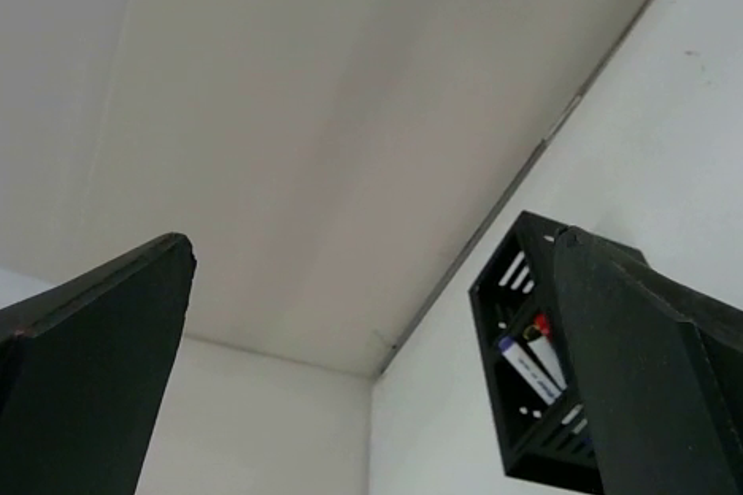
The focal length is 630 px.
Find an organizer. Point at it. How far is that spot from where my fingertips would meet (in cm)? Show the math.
Where the fingertips would meet: at (371, 244), depth ≈ 14.9 cm
Organizer: at (543, 437), depth ≈ 42.6 cm
Forward = object depth - fingertip depth = 42.6 - 14.9 = 27.7 cm
Right of the fingertips ≈ 10.8 cm
Down from the fingertips ≈ 16.8 cm
Total distance = sqrt(forward^2 + right^2 + down^2) = sqrt(27.7^2 + 10.8^2 + 16.8^2) = 34.1 cm
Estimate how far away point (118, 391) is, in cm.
10.9
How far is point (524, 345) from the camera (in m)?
0.488
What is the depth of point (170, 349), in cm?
13.6
